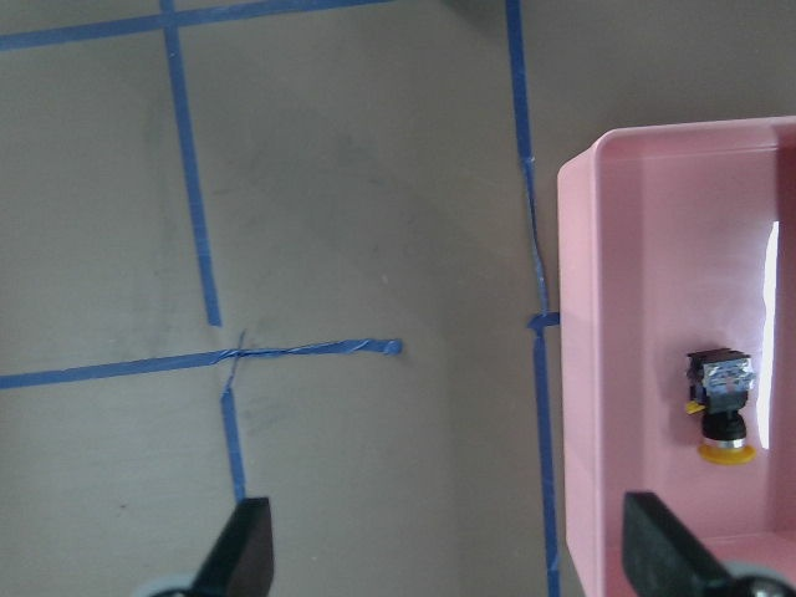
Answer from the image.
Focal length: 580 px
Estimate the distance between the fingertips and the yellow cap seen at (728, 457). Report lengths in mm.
Approx. 337 millimeters
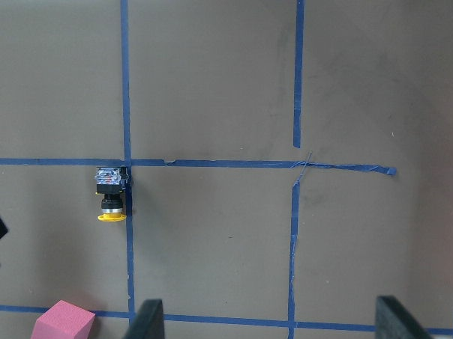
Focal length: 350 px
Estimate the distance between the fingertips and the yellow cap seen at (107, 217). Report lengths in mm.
Approx. 381 millimeters
